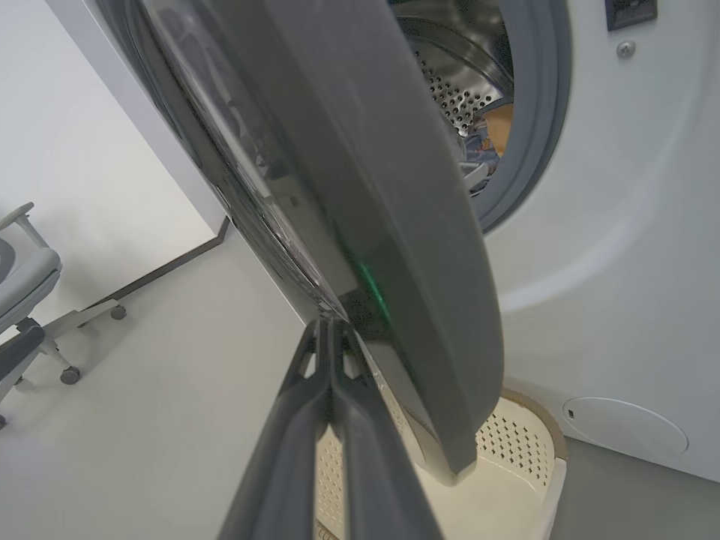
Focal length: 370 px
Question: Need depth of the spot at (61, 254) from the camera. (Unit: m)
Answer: From where the picture was taken, the spot at (61, 254) is about 1.575m away.

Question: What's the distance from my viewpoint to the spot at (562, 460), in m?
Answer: The distance between the lens and the spot at (562, 460) is 0.348m.

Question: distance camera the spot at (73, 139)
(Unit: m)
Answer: The depth of the spot at (73, 139) is 1.338m.

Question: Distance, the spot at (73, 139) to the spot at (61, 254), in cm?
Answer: Between the spot at (73, 139) and the spot at (61, 254), the distance is 57.3cm.

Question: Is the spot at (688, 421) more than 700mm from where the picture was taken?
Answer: no

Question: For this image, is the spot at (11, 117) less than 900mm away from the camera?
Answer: no

